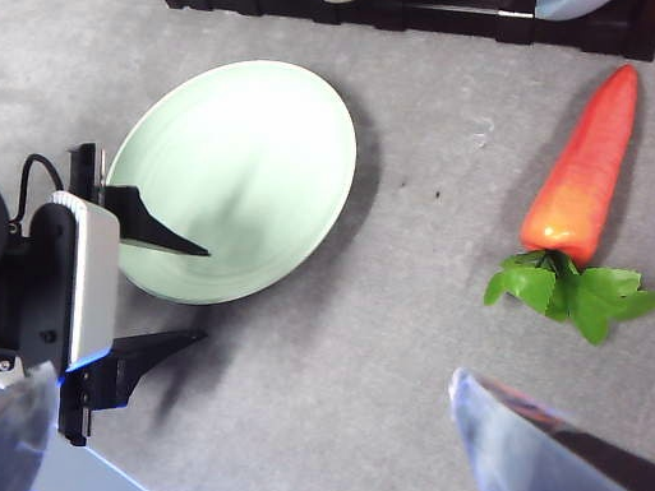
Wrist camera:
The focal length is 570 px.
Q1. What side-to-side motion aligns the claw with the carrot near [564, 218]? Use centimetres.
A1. Maybe 16.3 cm right.

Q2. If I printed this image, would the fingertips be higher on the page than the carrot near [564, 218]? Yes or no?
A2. No.

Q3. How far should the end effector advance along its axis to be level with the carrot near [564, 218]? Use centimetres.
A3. About 18.2 cm.

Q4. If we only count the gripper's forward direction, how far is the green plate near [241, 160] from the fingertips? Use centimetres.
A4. Looks like 33.7 cm.

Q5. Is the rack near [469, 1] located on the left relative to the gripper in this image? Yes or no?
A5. No.

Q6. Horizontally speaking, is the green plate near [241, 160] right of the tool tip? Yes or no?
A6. No.

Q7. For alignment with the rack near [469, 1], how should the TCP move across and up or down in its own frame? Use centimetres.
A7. The gripper should go 14.9 cm right and 10.4 cm up.

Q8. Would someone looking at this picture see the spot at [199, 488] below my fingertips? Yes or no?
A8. Yes.

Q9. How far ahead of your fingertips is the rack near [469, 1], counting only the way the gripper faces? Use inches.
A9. 13.2 in more.

